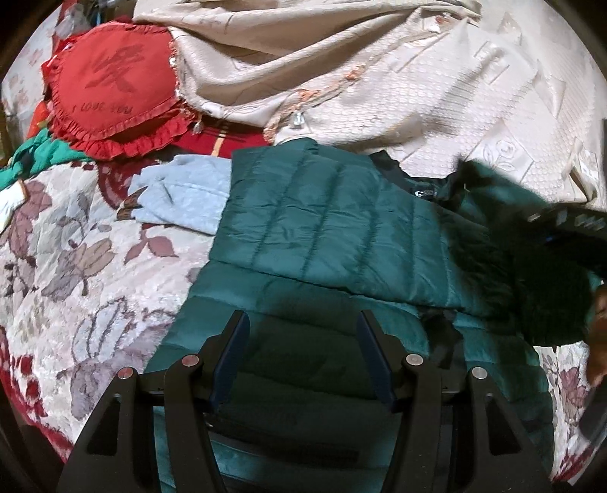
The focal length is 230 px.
Estimate the distance between the camera and the teal quilted puffer jacket located at 323,212. Tell me briefly. Maybe 23.0 cm.
Out of the surface at 452,124 and the surface at 155,261, which is closer in? Tell me briefly. The surface at 155,261, I think.
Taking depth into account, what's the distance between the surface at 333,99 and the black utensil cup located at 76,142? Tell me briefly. There isn't a black utensil cup in this view.
